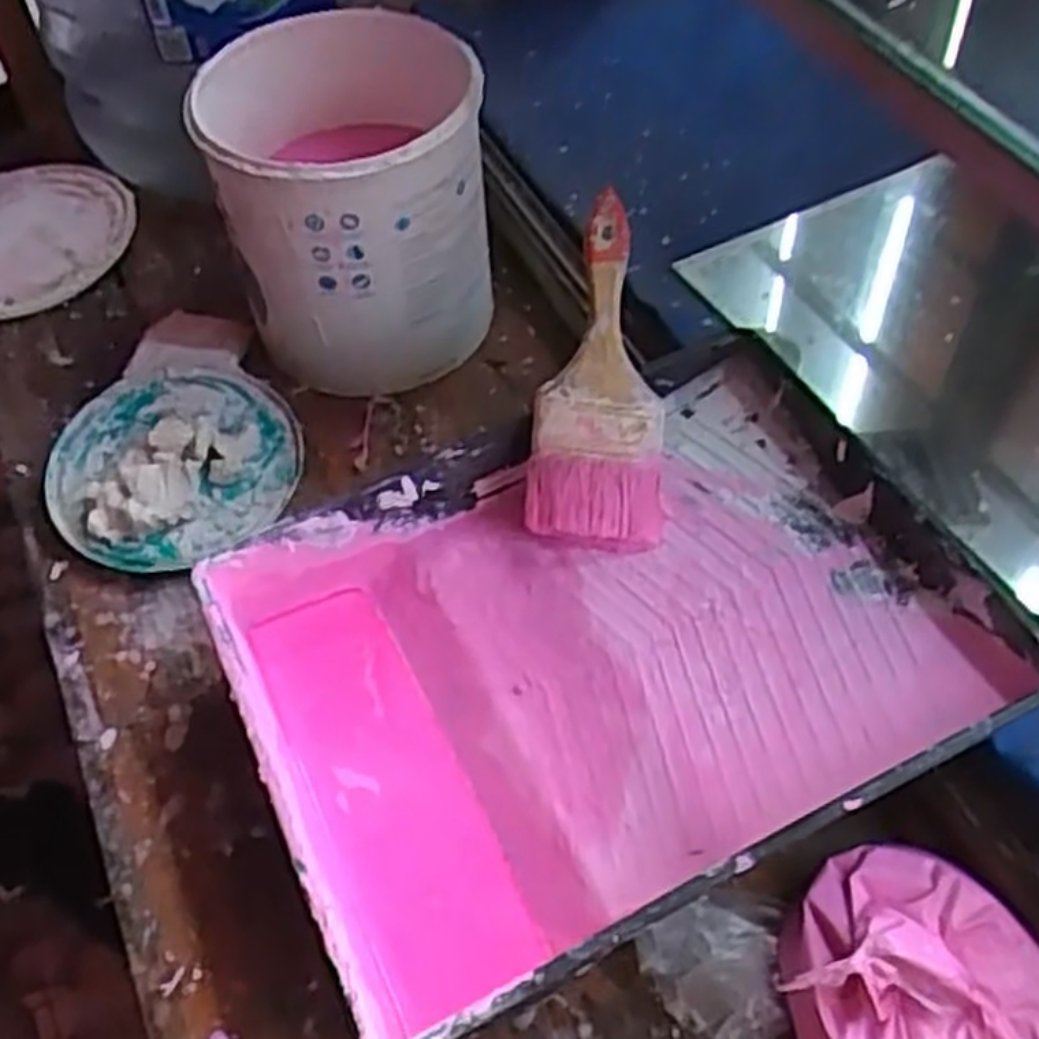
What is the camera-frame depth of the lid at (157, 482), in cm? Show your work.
Opposite edges: (44, 470), (302, 470)
True size across the line of sight ~ 16.6 cm
Size in the image = 302 - 44 = 258 px
Focal length ~ 1090 px
Depth = focal length * true size / size in the image = 1090 * 16.6 / 258 = 70.1 cm
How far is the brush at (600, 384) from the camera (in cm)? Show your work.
Opposite edges: (607, 188), (607, 545)
True size across the line of sight ~ 20.2 cm
Size in the image = 545 - 188 = 357 px
Depth = focal length * true size / size in the image = 1090 * 20.2 / 357 = 61.7 cm
